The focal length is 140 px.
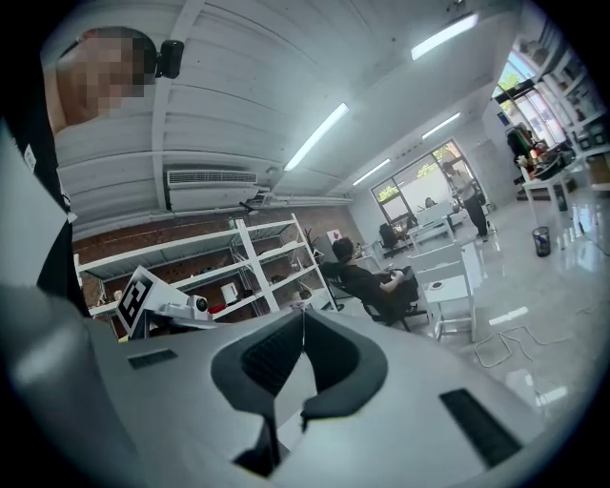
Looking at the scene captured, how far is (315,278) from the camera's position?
3043mm

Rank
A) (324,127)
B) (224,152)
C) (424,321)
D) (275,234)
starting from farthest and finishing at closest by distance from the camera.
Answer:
1. (275,234)
2. (224,152)
3. (324,127)
4. (424,321)

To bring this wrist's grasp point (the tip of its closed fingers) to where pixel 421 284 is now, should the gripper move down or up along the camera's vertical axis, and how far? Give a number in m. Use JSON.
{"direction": "down", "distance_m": 0.237}

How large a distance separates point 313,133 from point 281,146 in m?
0.68

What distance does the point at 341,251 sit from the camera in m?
1.20

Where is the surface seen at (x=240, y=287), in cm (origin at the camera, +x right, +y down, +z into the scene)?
(-95.2, 63.7, 201.5)

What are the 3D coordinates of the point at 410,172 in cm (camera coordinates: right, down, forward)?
(345.8, -238.0, 376.6)

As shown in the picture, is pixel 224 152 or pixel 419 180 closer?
pixel 224 152

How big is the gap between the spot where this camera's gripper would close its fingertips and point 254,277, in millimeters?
2258

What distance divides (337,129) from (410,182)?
3.51 meters

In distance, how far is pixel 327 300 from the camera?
9.412 ft

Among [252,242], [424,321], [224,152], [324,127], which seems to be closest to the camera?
[424,321]

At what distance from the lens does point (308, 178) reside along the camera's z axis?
313.6cm

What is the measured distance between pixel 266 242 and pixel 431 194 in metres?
4.94

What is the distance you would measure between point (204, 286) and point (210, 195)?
1.28 metres

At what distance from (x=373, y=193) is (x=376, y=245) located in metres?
1.93

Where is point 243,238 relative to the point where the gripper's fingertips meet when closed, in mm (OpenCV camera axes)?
(-733, -130, 1574)

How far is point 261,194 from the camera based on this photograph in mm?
2390

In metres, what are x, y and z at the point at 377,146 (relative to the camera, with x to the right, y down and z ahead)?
(1.669, -2.235, 2.671)

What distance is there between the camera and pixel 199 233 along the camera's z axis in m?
1.93

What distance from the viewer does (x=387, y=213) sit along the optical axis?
4664 mm

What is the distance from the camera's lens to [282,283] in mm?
1834

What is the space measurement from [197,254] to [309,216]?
2666 millimetres

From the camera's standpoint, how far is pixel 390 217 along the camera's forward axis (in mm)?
4638

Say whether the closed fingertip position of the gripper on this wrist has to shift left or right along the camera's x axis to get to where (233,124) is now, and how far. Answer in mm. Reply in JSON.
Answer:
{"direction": "left", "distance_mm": 808}

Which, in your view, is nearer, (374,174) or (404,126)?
(404,126)

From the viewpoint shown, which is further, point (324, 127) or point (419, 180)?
point (419, 180)
